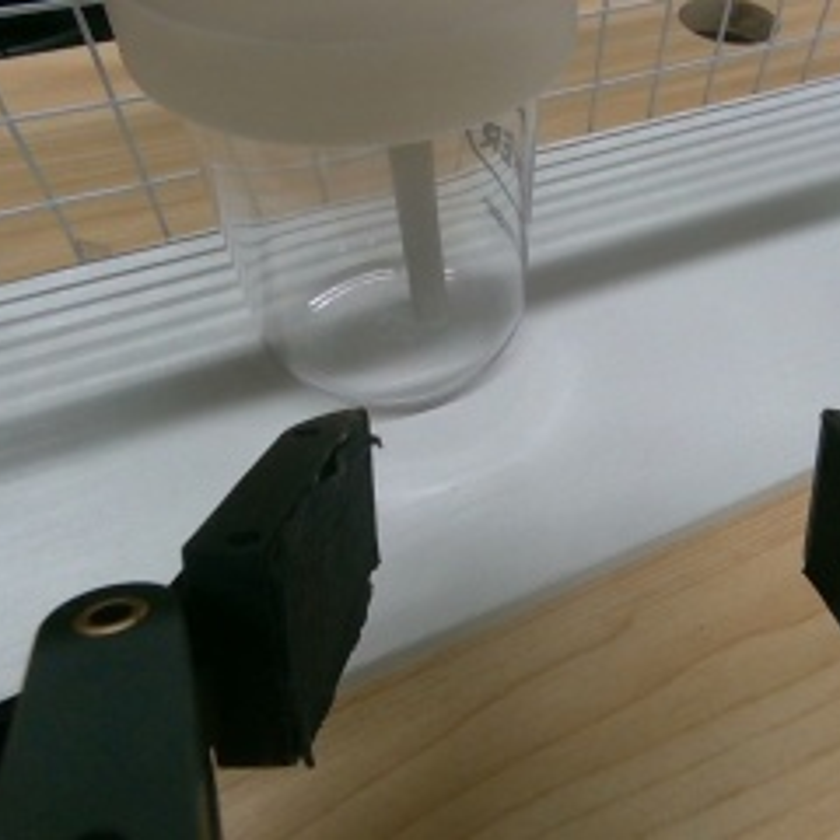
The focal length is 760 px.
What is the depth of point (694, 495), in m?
0.19
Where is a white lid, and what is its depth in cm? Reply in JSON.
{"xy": [292, 71], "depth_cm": 11.4}
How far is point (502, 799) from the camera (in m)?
0.16
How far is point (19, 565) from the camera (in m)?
0.17
